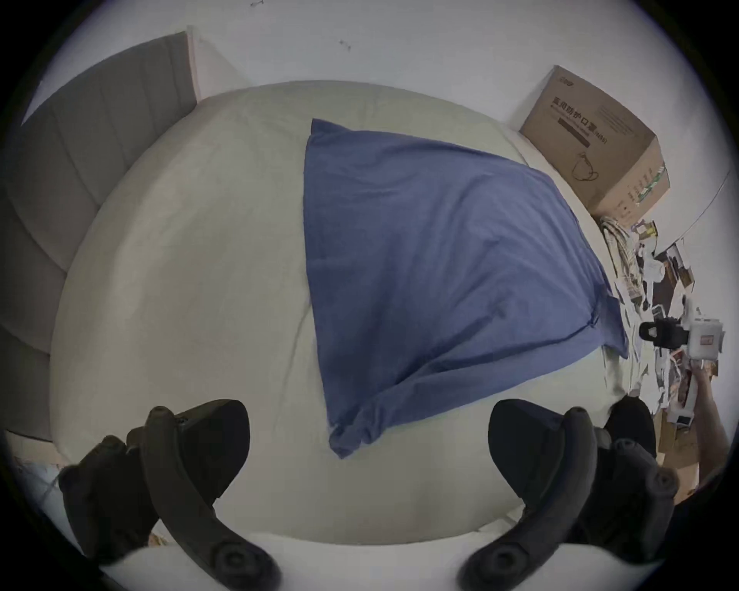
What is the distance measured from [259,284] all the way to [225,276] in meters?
0.04

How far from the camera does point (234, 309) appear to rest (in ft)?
0.57

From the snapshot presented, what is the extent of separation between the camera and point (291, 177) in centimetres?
25.4

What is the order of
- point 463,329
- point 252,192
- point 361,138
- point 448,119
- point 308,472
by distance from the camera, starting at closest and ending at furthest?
point 308,472 < point 463,329 < point 252,192 < point 361,138 < point 448,119

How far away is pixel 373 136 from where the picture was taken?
33.5 centimetres

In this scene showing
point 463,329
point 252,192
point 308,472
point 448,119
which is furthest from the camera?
point 448,119

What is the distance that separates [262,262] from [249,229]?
0.165 feet

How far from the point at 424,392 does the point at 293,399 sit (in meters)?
0.11

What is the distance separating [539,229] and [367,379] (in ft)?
1.31

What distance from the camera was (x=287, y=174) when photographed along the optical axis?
25.6 centimetres

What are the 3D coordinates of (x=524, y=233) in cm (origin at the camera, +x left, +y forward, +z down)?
(-25.7, 29.6, -10.5)

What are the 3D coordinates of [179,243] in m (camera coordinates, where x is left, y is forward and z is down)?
(0.223, 0.189, -0.063)

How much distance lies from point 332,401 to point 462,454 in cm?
13.8

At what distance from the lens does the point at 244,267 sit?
19.1 cm

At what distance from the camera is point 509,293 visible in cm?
22.9

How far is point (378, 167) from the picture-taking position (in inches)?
11.40

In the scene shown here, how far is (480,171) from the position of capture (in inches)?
14.03

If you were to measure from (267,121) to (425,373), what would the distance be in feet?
1.75

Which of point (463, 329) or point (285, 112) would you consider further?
point (285, 112)

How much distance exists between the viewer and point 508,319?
0.21 metres

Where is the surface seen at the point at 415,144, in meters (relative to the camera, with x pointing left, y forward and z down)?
(-0.084, 0.332, -0.279)

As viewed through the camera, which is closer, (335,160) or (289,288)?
(289,288)

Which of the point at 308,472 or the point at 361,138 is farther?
the point at 361,138
